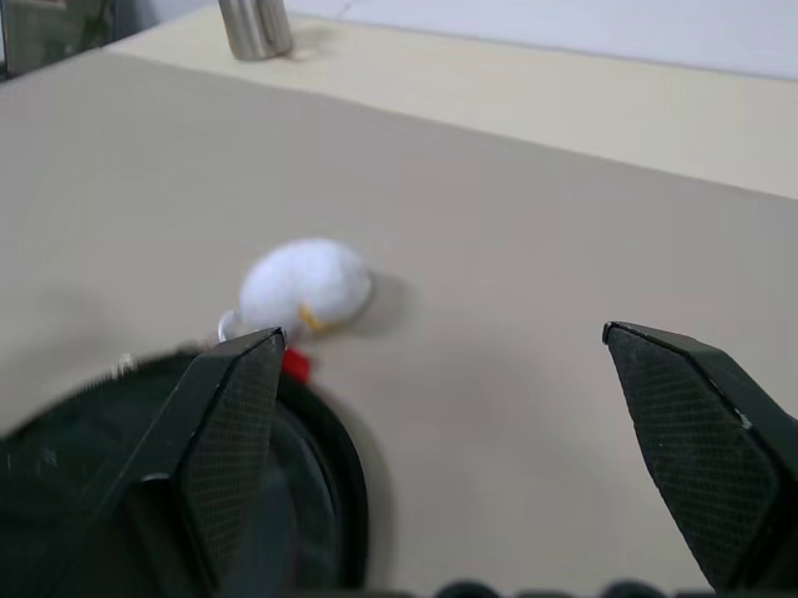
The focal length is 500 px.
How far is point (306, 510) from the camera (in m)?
0.193
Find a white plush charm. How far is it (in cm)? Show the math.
Location: (306, 287)
Edges: (241, 290), (370, 290)
Size in the image = 370 − 241 = 129 px
Actual size ≈ 6.6 cm
Distance = focal length × actual size / size in the image = 500 × 6.6 / 129 = 25.6 cm
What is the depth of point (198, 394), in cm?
7.1
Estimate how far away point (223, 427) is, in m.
0.071
